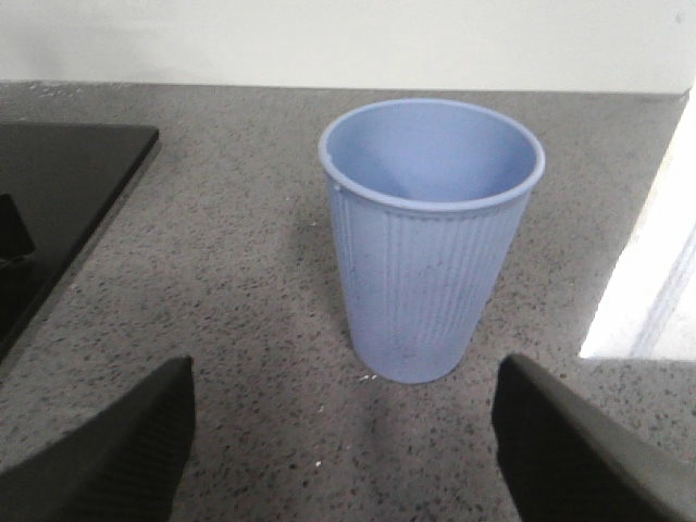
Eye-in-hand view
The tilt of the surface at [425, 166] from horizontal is 78°.
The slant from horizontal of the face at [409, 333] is 82°.
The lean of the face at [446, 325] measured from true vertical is 7°.
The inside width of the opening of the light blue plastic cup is 7.6 cm.
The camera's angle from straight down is 49°.
